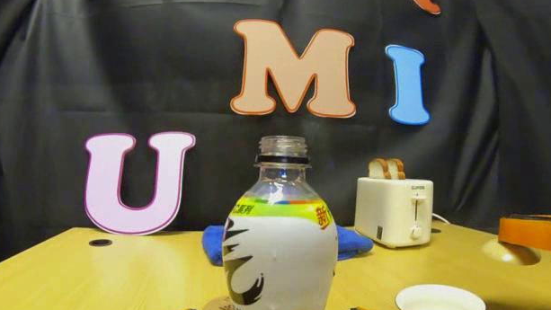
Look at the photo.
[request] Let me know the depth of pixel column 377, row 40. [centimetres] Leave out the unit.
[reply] 75
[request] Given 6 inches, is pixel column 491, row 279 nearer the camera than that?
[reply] No
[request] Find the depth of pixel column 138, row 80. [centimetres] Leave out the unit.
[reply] 61
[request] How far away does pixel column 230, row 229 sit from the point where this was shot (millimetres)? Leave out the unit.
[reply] 124
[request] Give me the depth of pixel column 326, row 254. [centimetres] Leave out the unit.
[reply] 12
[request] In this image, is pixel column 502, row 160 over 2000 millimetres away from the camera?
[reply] No
